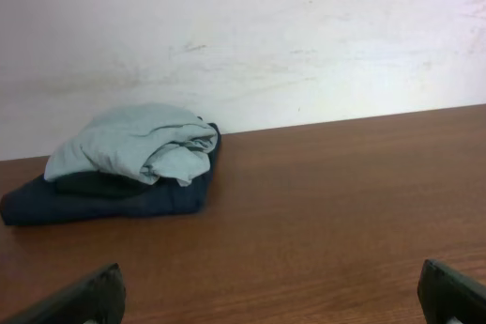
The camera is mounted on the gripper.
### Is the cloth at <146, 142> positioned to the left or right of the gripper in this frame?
left

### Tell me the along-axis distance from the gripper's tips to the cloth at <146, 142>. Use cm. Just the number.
27.7

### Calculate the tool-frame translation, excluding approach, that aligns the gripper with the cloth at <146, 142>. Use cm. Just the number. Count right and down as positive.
(-15.5, 6.1)

